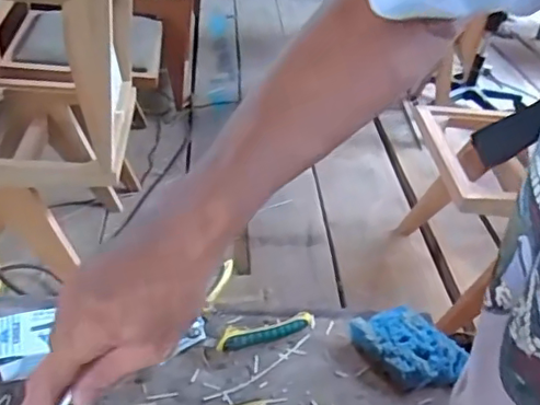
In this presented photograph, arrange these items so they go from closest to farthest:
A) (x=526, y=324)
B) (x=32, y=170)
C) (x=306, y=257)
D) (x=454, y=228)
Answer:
(x=526, y=324) < (x=32, y=170) < (x=306, y=257) < (x=454, y=228)

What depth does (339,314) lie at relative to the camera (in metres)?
0.795

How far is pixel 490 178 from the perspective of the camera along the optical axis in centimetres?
209.1

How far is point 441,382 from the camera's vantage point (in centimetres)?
71.9

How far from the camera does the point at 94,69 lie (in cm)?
168.7

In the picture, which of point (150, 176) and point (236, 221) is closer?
point (236, 221)

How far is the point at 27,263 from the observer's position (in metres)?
1.805

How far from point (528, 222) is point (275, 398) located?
1.433 ft

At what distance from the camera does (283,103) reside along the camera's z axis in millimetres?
408

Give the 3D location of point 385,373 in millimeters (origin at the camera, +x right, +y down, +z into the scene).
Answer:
(129, 193, 722)

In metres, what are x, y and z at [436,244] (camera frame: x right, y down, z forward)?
(0.547, 0.139, 2.114)

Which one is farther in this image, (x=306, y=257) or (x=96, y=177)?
(x=306, y=257)

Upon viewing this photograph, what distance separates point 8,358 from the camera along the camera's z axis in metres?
0.636

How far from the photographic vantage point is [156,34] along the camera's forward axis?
2.574m

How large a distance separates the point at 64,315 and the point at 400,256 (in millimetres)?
1782

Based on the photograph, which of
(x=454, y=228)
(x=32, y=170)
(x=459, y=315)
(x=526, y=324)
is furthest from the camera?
(x=454, y=228)

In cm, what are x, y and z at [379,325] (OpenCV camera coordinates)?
(12.9, 14.6, 75.8)

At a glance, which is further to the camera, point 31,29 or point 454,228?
point 454,228

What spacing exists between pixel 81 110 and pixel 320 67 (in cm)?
161.3

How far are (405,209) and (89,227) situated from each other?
3.908ft

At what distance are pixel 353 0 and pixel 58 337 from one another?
0.912 ft

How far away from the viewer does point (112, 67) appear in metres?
1.701

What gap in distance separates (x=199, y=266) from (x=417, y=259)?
1.760 m
